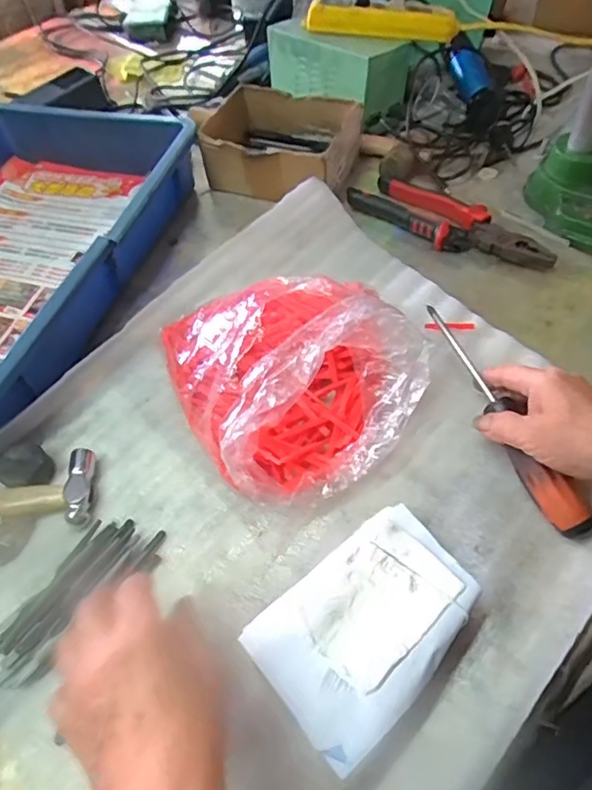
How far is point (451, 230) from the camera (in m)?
0.570
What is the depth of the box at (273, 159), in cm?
65.9
